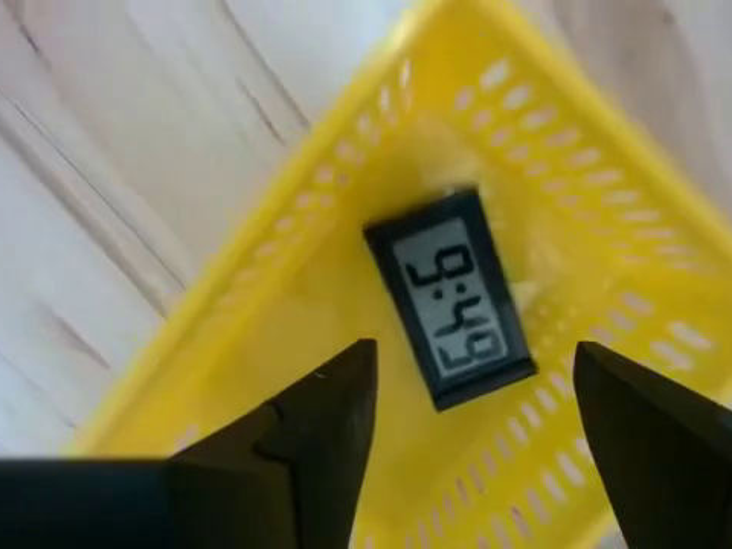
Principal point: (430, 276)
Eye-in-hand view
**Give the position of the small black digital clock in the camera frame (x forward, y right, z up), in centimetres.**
(14.4, 0.1, 0.9)

